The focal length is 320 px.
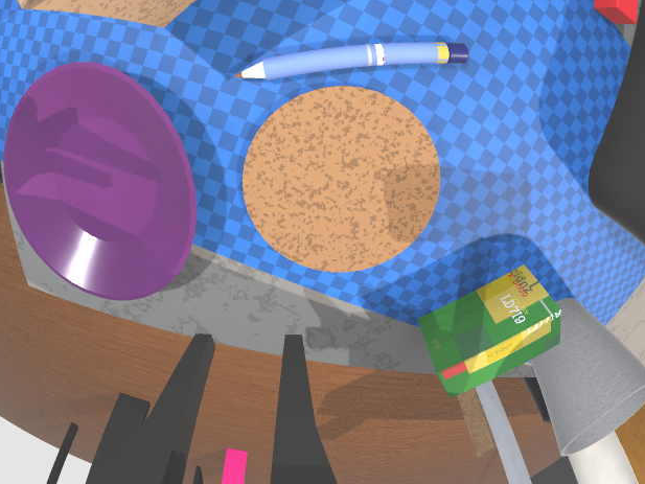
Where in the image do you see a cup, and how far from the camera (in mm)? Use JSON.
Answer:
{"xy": [589, 379], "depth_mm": 141}

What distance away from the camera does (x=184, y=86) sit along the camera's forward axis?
0.434ft

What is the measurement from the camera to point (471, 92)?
13.6 centimetres

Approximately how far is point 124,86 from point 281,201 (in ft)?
0.319

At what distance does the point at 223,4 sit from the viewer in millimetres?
113

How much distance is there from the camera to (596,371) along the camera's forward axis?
5.51 inches

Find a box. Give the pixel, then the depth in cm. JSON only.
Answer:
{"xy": [490, 330], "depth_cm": 16.7}

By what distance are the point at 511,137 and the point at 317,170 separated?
10.9 cm

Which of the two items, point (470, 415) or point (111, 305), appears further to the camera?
point (470, 415)

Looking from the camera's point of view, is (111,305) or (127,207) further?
(111,305)

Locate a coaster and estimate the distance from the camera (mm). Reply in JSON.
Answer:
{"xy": [341, 179], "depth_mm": 155}

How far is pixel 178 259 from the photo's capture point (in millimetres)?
155

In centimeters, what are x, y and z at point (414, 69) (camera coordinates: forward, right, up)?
(13.1, 4.4, 8.2)

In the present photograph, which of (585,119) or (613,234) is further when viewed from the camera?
(613,234)

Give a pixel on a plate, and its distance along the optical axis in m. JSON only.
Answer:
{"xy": [100, 182], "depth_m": 0.150}

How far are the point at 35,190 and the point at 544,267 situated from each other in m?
0.349

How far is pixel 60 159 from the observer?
140 millimetres

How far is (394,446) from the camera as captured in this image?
192.8 centimetres

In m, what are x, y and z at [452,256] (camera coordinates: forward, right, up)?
(0.184, 0.080, -0.009)

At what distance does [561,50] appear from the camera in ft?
0.388

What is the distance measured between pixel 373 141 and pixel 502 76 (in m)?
0.079

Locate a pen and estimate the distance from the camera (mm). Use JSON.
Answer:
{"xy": [358, 59], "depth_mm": 121}
